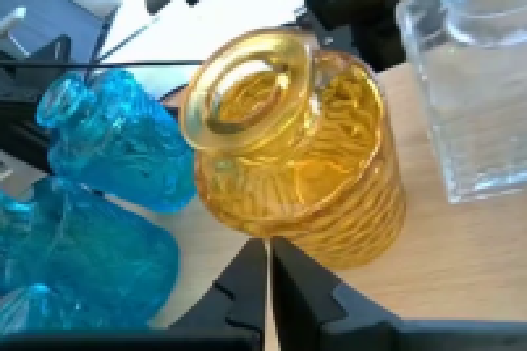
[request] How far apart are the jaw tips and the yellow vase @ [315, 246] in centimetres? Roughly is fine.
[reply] Approximately 4 centimeters.
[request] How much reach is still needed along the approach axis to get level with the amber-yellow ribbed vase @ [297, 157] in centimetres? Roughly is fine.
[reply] Looks like 2 centimeters.
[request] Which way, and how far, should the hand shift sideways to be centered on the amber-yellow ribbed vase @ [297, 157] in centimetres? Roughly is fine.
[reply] I'd say 1 centimeter right.
